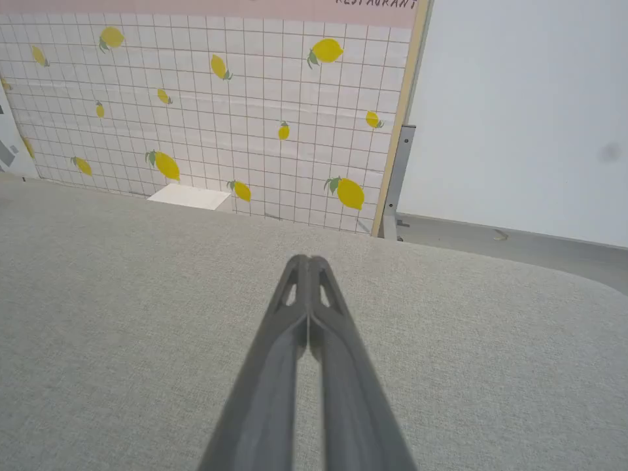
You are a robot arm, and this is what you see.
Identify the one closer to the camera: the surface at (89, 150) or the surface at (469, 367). the surface at (469, 367)
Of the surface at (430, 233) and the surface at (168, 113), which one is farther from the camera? the surface at (430, 233)
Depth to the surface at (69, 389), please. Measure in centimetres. about 22.3 cm
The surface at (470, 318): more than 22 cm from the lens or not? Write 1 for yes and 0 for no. 1
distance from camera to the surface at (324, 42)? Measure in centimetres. about 75.7 cm
